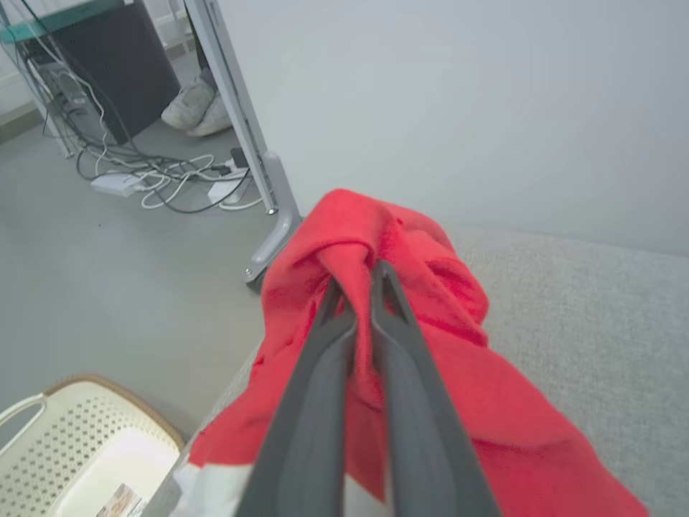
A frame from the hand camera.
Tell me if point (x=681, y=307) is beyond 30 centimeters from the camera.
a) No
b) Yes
a
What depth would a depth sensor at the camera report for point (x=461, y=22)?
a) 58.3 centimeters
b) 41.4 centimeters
b
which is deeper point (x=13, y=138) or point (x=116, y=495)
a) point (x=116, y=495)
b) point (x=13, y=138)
b
